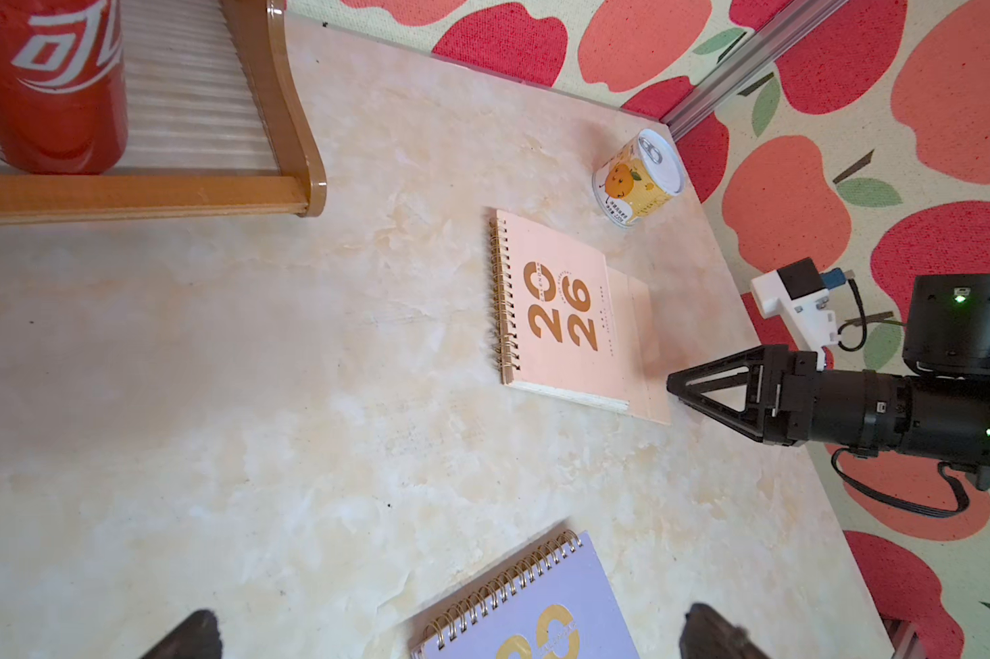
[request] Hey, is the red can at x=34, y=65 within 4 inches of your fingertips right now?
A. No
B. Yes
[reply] A
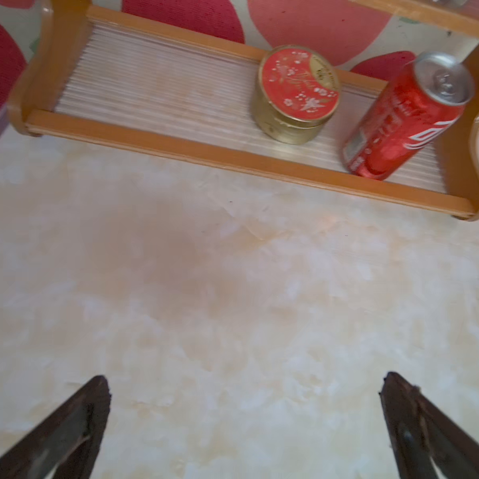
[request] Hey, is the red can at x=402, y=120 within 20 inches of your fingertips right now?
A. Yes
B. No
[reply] A
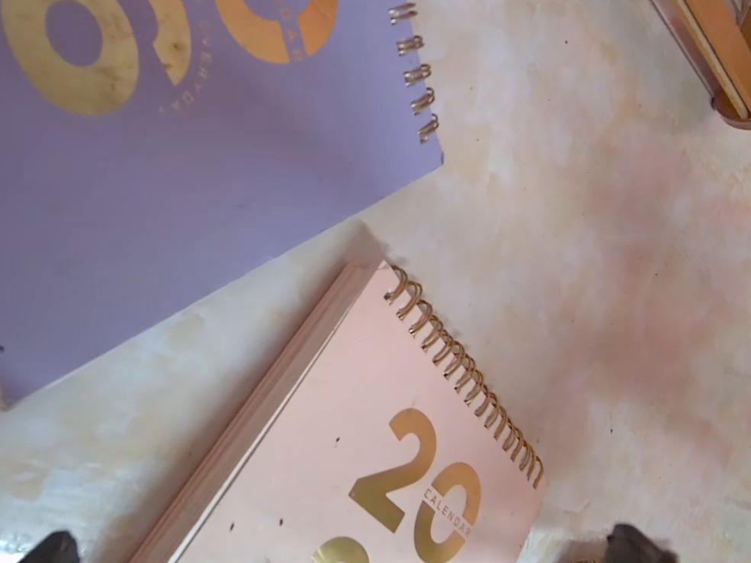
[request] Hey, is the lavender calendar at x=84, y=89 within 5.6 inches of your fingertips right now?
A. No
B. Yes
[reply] B
